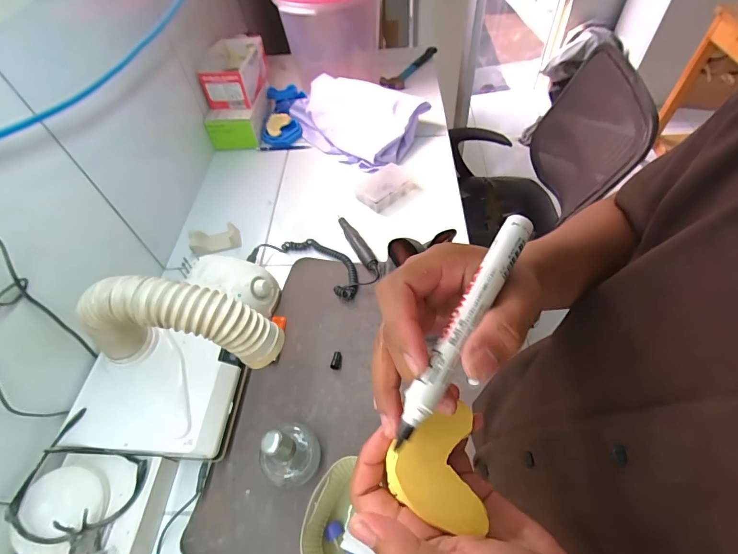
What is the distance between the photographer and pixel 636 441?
0.229 m

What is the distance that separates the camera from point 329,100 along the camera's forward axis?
35.21 inches

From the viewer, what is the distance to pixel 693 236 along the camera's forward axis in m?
0.214

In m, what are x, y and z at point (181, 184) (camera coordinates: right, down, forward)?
(-0.517, -0.256, 1.020)

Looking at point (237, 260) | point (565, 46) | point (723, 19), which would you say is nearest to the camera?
point (237, 260)

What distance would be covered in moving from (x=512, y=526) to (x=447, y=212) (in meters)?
0.748

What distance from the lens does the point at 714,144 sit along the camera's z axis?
0.226 metres

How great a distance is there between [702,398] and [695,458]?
0.032 metres

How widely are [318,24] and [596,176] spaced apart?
1.632 m

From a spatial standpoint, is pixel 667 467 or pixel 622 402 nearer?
pixel 667 467

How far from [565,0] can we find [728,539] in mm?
2502

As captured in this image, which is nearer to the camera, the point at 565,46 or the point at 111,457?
the point at 111,457

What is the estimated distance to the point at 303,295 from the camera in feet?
2.149

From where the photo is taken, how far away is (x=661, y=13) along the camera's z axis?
1.713 metres

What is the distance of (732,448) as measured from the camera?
18.2 cm

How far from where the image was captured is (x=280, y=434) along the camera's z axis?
44.1 cm

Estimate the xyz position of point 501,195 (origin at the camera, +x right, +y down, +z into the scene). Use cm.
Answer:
(47.4, -29.1, 132.1)

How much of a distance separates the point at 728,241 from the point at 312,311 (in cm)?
53.3

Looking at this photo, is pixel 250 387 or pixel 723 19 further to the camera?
pixel 723 19

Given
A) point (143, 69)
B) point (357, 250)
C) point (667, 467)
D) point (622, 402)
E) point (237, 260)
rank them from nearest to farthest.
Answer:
1. point (667, 467)
2. point (622, 402)
3. point (237, 260)
4. point (357, 250)
5. point (143, 69)

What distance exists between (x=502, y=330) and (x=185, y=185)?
3.484ft

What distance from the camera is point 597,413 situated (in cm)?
25.5

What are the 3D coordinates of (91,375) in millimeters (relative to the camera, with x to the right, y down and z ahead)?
(-387, 137, 515)
